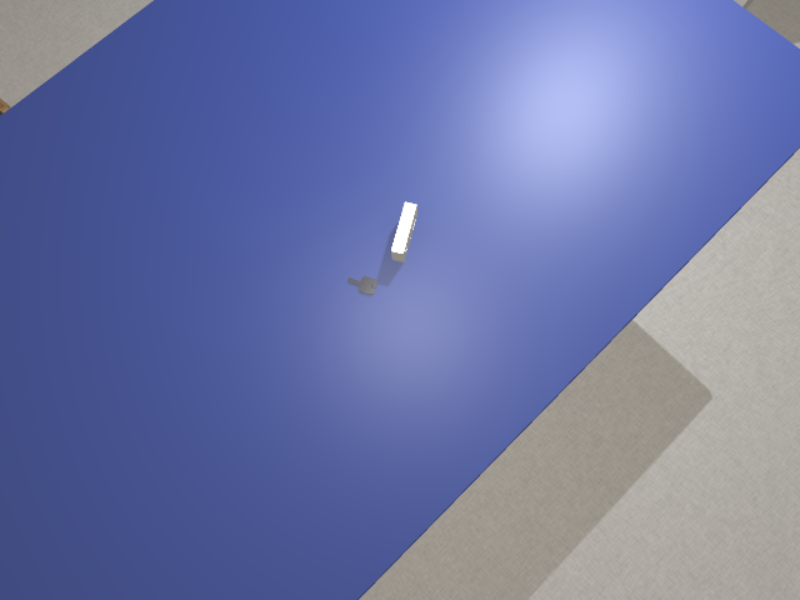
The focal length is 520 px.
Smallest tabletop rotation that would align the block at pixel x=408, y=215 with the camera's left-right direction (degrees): 75
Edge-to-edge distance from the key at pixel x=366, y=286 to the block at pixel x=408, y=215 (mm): 44
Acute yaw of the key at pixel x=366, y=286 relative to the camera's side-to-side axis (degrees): 18
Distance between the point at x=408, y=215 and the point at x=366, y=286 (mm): 133
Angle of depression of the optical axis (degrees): 76
